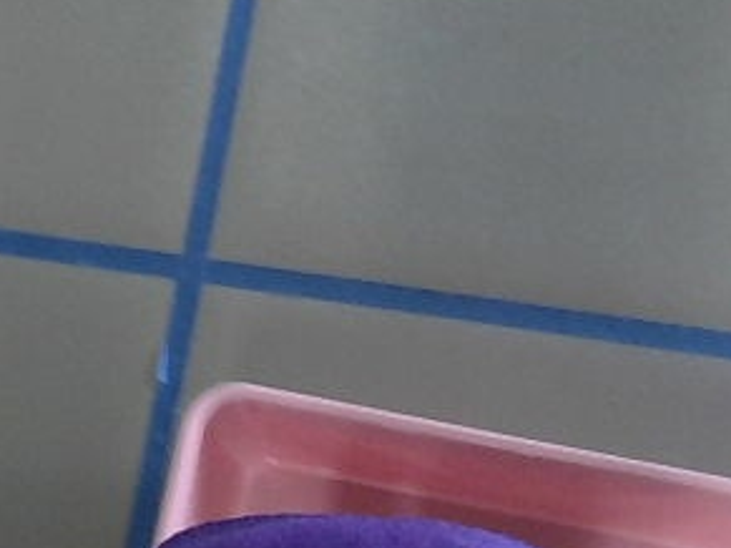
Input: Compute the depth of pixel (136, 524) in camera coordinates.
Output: 41.4 cm from the camera.
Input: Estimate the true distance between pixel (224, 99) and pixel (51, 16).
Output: About 7.7 cm.
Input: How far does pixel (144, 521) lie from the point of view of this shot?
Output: 41.4 cm from the camera.
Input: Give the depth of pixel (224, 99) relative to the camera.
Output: I'd estimate 45.7 cm.
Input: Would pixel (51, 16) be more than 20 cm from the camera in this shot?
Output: yes
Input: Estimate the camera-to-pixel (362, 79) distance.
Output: Around 46.0 cm.
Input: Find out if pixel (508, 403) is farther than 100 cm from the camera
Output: no
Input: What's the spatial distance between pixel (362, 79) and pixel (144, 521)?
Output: roughly 18.9 cm
